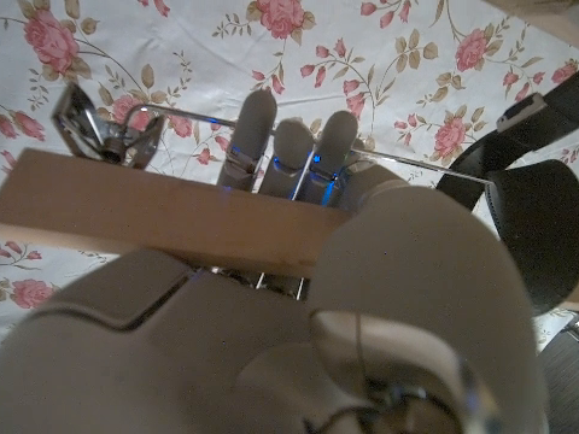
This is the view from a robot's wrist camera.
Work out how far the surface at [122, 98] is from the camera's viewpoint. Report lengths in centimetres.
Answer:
Around 36.6 cm.
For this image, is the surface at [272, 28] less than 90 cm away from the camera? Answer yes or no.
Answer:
Yes.
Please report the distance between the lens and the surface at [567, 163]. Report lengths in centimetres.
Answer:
Around 54.2 cm.
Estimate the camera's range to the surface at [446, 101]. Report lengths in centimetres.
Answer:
Around 44.4 cm.
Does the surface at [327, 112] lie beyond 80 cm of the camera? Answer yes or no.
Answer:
No.
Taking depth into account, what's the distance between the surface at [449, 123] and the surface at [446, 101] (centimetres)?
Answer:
Around 3.6 cm.
